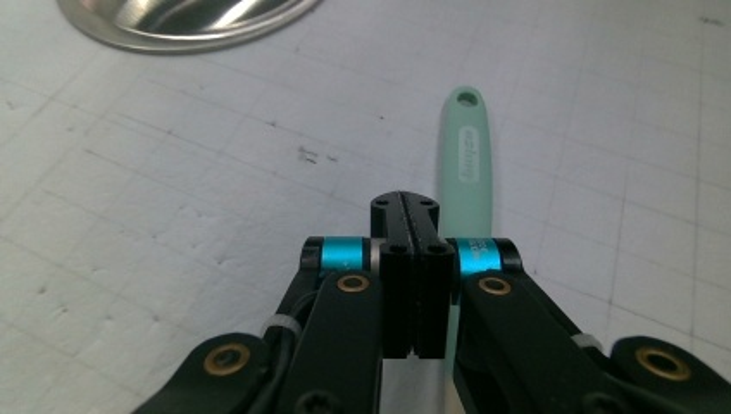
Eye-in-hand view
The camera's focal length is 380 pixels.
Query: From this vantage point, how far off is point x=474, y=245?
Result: 7.8 cm
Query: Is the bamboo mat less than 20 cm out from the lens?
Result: Not visible
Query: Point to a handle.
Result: x=466, y=163
